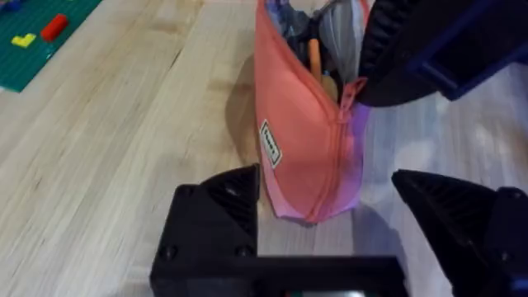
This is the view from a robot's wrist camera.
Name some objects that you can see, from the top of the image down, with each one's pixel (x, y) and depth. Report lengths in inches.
- red toy brick: [54, 29], 12.5 in
- yellow toy brick: [23, 42], 12.3 in
- orange pen: [314, 56], 11.7 in

